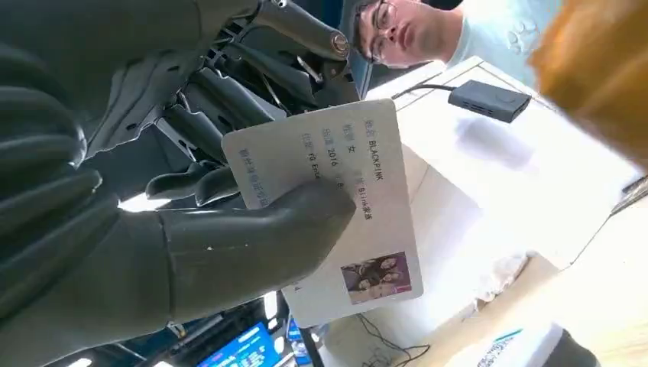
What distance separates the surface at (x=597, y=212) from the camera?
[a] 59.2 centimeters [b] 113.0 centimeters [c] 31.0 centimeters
[c]
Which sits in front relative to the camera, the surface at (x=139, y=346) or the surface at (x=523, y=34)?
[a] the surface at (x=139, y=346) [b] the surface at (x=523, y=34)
[b]
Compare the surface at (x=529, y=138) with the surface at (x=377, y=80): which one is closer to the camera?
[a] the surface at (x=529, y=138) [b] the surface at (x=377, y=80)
[a]
